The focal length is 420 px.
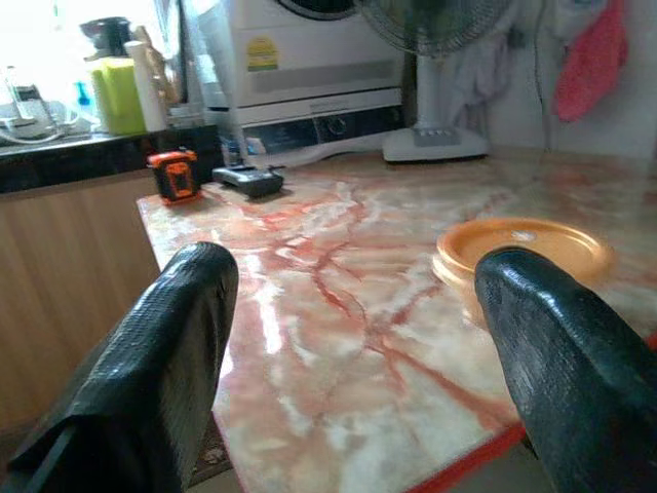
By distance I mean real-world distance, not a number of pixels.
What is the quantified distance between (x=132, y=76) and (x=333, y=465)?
1114mm

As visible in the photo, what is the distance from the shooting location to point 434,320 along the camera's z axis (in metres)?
0.32

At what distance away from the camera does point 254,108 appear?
1.03 m

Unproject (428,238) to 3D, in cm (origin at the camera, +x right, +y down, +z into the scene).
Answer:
(11.0, -0.6, 47.5)

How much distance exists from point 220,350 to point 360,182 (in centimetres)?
68.2

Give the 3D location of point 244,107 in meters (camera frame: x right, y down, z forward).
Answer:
(-0.216, -0.336, 1.018)

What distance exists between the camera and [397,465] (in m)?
0.20

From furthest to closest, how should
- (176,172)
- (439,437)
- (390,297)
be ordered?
(176,172)
(390,297)
(439,437)

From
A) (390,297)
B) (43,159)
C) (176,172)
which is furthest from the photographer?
(43,159)

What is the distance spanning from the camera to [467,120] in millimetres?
1086

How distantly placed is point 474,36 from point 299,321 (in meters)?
0.68

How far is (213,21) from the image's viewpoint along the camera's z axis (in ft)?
3.19

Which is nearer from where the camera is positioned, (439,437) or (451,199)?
(439,437)

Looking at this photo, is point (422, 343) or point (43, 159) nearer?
point (422, 343)

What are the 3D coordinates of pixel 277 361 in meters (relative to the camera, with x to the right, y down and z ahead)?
(-0.038, 0.081, 0.287)

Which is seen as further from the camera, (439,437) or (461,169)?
(461,169)

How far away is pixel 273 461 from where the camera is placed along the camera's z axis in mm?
211

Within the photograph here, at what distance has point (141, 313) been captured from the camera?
0.225 ft

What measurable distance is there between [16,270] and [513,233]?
114.2 cm

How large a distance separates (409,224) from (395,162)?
14.75 inches

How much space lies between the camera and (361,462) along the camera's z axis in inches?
8.07

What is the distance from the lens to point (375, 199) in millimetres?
638

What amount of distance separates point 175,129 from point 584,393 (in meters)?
1.14
